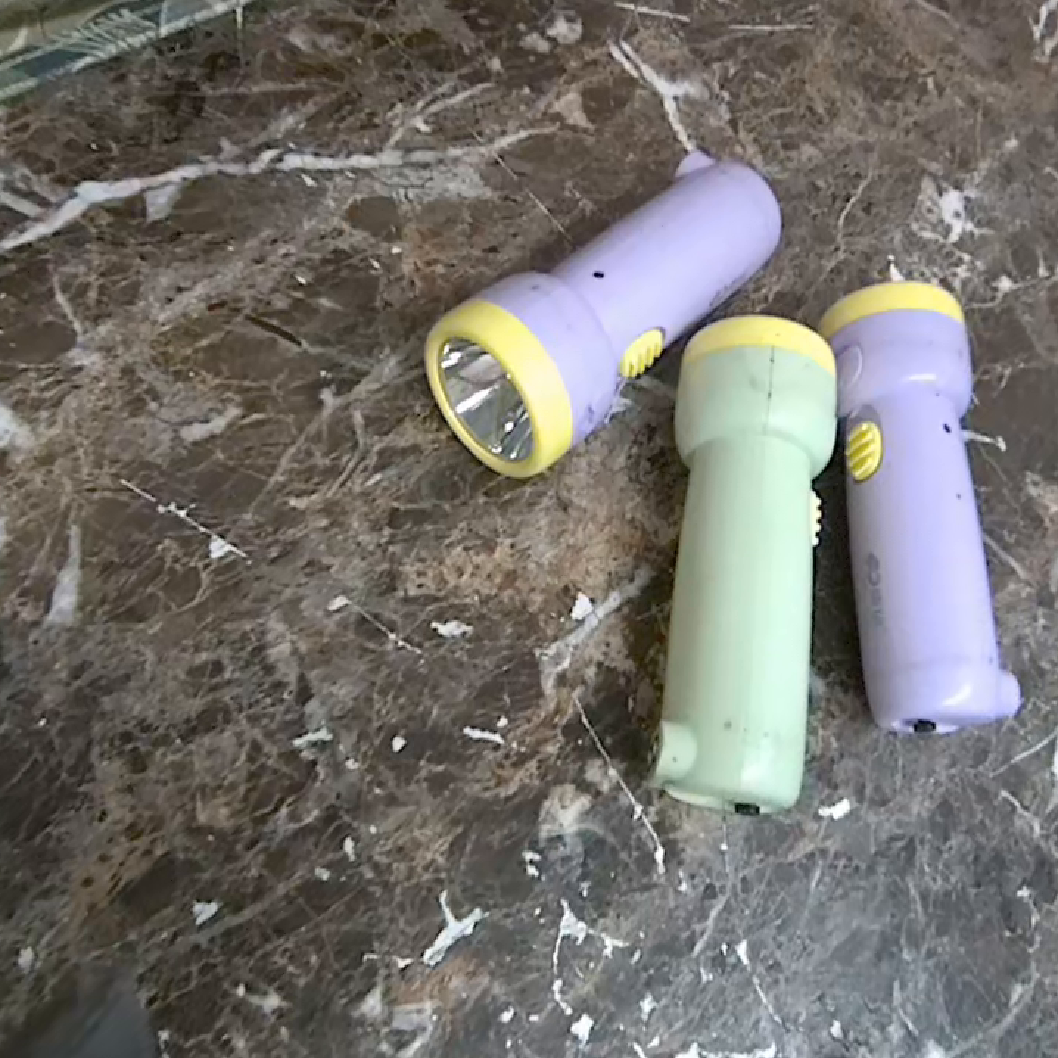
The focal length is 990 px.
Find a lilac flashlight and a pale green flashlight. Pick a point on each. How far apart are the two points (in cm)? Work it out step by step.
Lilac flashlight: at (939, 682), depth ≈ 25.9 cm
Pale green flashlight: at (753, 364), depth ≈ 26.7 cm
Difference across the image ≈ 9.2 cm
Depth difference = 26.7 − 25.9 = 0.8 cm
Distance = √(difference across the image² + depth difference²) = √(9.2² + 0.8²) = 9.2 cm
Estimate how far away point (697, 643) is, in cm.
24.6
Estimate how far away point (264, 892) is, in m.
0.219
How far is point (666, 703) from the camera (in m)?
0.244
